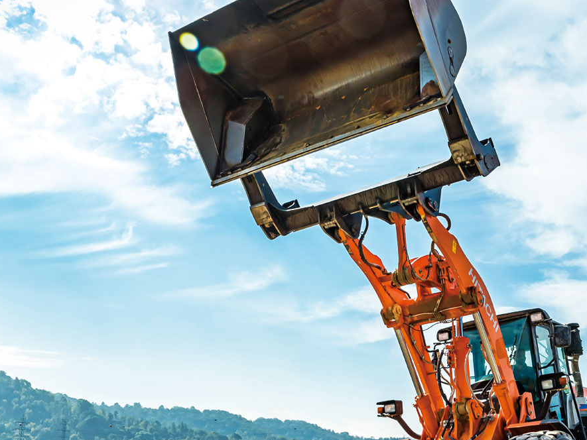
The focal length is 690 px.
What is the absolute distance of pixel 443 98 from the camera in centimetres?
456

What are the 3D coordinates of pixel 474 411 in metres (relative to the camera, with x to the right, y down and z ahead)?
(1.55, 1.63, 5.67)

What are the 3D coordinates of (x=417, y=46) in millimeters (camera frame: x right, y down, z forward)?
(912, -1267, 5044)

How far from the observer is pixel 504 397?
5.69 m

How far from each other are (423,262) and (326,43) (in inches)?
78.8

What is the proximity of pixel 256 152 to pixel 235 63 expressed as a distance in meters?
0.73

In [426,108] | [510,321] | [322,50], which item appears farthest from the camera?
[510,321]

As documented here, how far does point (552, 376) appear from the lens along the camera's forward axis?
6.57 metres

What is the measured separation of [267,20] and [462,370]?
3261 millimetres

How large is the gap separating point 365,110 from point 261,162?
90cm

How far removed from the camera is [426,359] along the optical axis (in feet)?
19.6

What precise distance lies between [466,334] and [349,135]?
10.9 ft

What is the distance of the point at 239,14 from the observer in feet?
17.9

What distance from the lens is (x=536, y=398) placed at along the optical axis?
6.75 m

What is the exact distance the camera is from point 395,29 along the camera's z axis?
5.09m

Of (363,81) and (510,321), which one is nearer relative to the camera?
(363,81)

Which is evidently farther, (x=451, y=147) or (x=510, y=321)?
(x=510, y=321)

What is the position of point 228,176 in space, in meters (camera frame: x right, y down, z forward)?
(-0.50, -0.34, 5.55)

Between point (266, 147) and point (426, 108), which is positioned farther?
point (266, 147)

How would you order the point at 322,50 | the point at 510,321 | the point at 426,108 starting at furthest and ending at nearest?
the point at 510,321 > the point at 322,50 > the point at 426,108

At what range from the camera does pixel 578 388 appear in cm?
740

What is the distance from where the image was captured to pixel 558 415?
6729 mm

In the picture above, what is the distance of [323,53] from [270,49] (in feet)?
1.37
